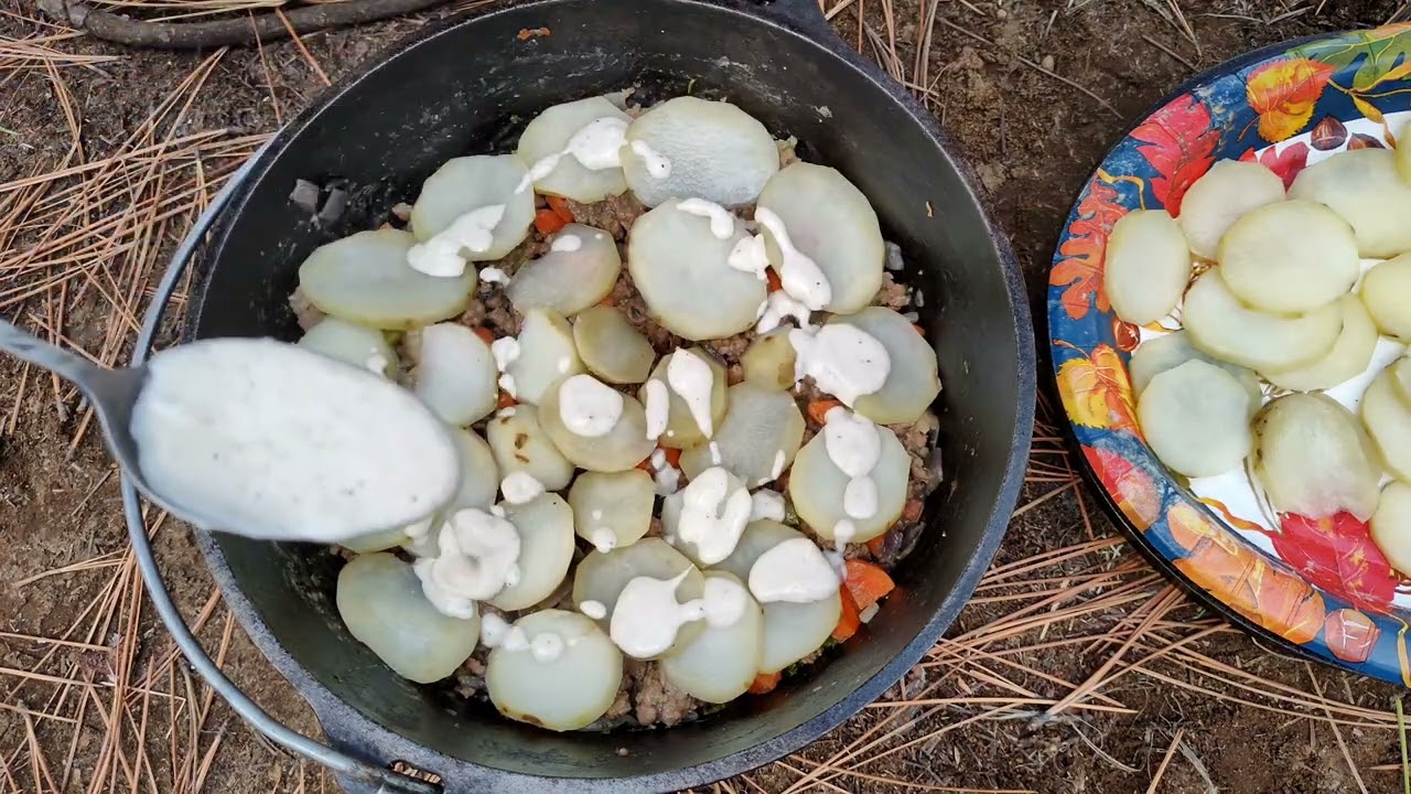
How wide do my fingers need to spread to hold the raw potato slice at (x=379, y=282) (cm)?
3.7 centimeters.
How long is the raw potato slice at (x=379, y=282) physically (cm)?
6.6 centimeters.
